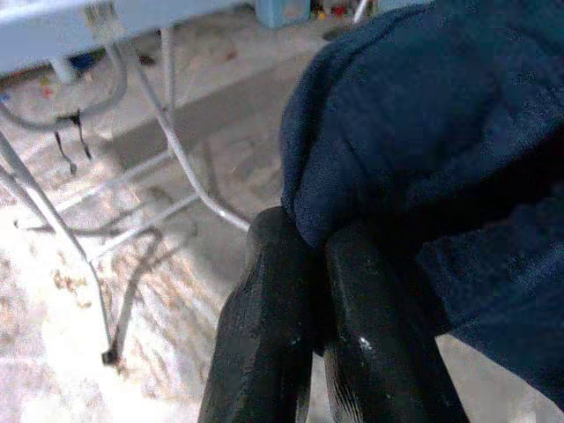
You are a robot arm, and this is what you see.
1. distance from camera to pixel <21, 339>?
The camera is separated from pixel <21, 339> by 87.9 centimetres.
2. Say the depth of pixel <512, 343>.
Measured from the camera, pixel <512, 343> is 10.6 centimetres away.
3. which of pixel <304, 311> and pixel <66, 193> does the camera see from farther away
Looking at pixel <304, 311> and pixel <66, 193>, the one further back is pixel <66, 193>.
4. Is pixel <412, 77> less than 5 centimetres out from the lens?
no
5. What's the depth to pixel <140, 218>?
The estimated depth of pixel <140, 218> from the camera is 112.0 centimetres.
